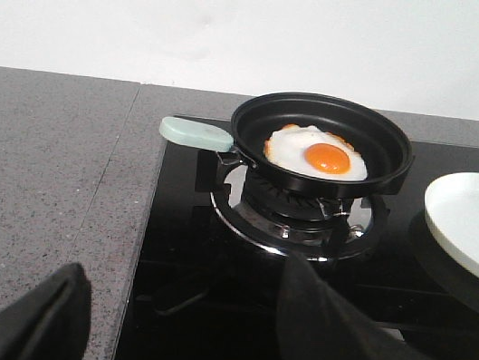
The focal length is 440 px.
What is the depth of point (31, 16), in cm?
64.3
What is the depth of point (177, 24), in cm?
63.8
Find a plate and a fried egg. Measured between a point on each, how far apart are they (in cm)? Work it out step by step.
Plate: pixel (455, 195), depth ≈ 49.0 cm
Fried egg: pixel (310, 151), depth ≈ 40.7 cm
Gap in the image plane ≈ 18.3 cm
Depth gap = 49.0 - 40.7 = 8.3 cm
Distance = √(gap in the image plane² + depth gap²) = √(18.3² + 8.3²) = 20.1 cm
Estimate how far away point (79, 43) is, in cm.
66.3
